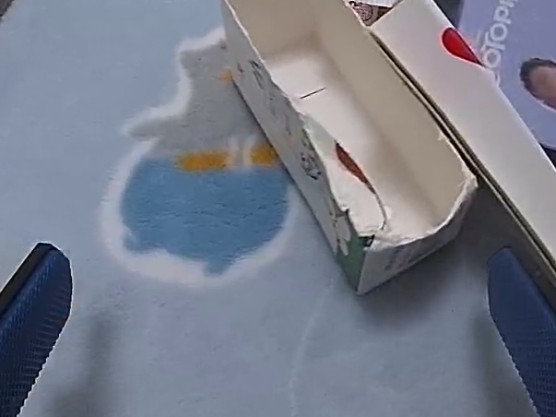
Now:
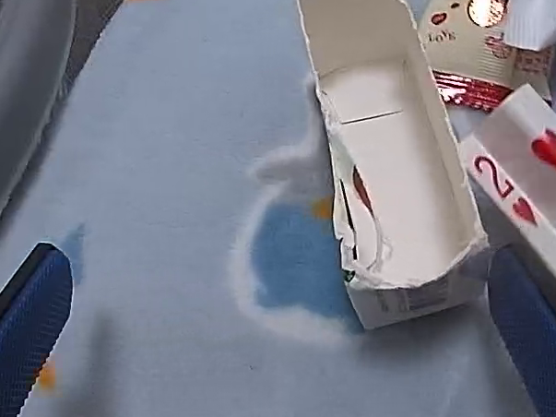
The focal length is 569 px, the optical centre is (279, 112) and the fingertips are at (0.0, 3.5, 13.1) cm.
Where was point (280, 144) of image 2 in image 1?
[153, 105]
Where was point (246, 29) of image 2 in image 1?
[132, 7]
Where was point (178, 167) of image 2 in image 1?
[62, 130]
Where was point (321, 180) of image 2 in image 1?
[192, 136]
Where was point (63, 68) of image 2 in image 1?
out of view
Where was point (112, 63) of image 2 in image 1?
[10, 42]
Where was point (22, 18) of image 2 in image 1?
out of view
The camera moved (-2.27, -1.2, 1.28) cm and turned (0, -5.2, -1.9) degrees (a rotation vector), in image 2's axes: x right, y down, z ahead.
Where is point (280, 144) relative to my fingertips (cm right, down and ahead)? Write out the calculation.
Same point in image 1: (153, 105)
Lens distortion: small
With the camera's turn undone = (153, 105) rotated by (0, 5.2, 1.9) degrees = (207, 102)
Parallax in x = 207 - 280 = -73 px
Pixels from centre = 207 - 279 = -72 px
Depth = (focal length × move right - pixels from centre × move ahead) / parallax = (569 × (-2.27) - (-72) × 1.28) / (-73) = (-1291.63 - (-92.16)) / (-73) = -1199.47 / (-73) = 16.4 cm
Right of the camera = (x - centre x) × depth / focal length = (280 - 279) × 16.4 / 569 = 0.0 cm
Down from the camera = (y - centre y) × depth / focal length = (144 - 112) × 16.4 / 569 = 0.9 cm
Offset = (right, down, depth) - fingertips = (0.0, 0.9, 16.4) - (0.0, 3.5, 13.1) = (0.0, -2.6, 3.3) cm
Between the fingers? no
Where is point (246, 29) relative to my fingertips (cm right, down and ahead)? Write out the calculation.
Same point in image 1: (132, 7)
Lens distortion: too large to triangulate
Depth ≈ 18.6 cm
Right of the camera = (x - centre x) × depth / focal length = (246 - 279) × 18.6 / 569 = -1.1 cm
Down from the camera = (y - centre y) × depth / focal length = (29 - 112) × 18.6 / 569 = -2.7 cm
Offset = (right, down, depth) - fingertips = (-1.1, -2.7, 18.6) - (0.0, 3.5, 13.1) = (-1.1, -6.2, 5.5) cm
Between the fingers? no
